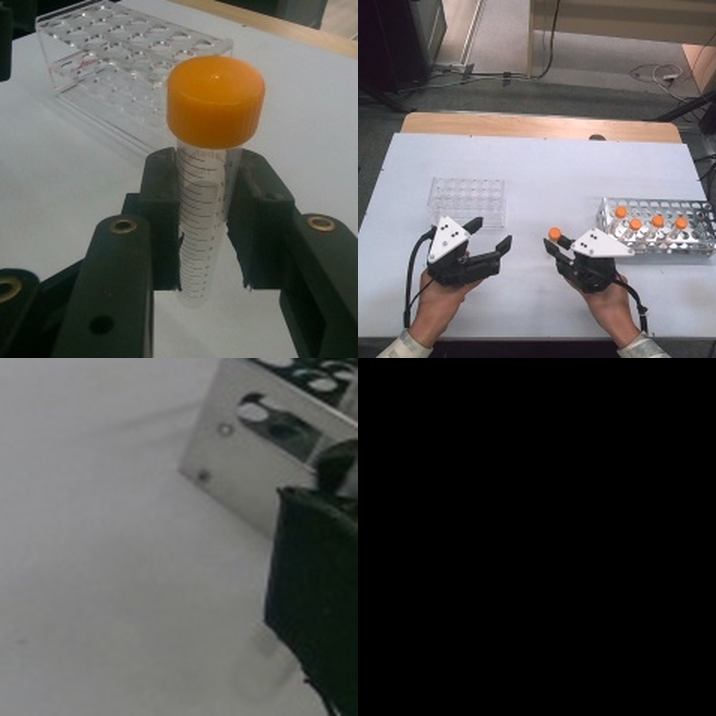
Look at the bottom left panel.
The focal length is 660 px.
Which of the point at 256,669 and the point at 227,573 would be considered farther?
the point at 227,573

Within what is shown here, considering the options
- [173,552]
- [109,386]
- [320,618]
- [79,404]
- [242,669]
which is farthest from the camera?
[109,386]

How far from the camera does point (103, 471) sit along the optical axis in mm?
351

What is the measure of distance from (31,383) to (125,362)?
0.265 ft

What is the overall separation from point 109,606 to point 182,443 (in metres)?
0.147

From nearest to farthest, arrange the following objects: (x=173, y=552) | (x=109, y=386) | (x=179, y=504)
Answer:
1. (x=173, y=552)
2. (x=179, y=504)
3. (x=109, y=386)

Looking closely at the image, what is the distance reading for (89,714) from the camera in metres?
0.236

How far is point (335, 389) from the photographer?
32.4 cm

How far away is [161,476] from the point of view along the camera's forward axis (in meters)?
0.362

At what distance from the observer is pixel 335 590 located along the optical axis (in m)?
0.096

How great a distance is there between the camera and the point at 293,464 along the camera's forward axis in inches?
12.91

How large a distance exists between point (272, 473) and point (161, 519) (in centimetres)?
5.6

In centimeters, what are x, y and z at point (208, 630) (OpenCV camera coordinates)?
(1.1, 3.9, 28.8)

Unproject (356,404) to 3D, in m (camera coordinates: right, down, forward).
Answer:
(0.072, -0.057, 0.307)

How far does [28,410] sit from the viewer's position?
1.224 ft

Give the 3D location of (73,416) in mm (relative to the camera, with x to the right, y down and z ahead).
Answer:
(-61, -71, 384)

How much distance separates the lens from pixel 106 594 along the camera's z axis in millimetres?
283

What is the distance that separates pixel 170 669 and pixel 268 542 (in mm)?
108

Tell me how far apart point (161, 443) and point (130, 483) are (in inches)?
1.88

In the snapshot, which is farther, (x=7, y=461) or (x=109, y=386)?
(x=109, y=386)

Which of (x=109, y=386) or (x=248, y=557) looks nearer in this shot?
(x=248, y=557)

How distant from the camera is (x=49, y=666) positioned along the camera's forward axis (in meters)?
0.245

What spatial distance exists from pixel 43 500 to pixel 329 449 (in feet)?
0.554
